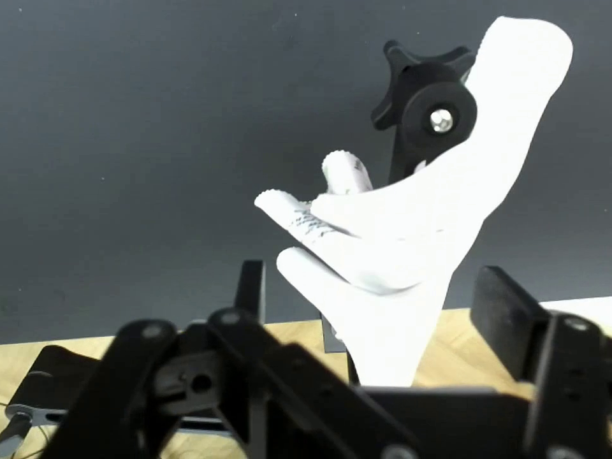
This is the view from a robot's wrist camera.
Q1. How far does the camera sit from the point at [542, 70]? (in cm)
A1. Roughly 18.6 cm from the viewpoint.

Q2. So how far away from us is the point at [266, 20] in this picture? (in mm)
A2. The depth is 359 mm.

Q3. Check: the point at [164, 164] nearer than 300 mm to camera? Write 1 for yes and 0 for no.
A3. 0

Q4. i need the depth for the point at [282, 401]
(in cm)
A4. That's 8.5 cm.

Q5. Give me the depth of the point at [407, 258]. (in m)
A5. The camera is 0.181 m from the point at [407, 258].

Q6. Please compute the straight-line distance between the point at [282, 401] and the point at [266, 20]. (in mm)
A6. Estimated: 336 mm.

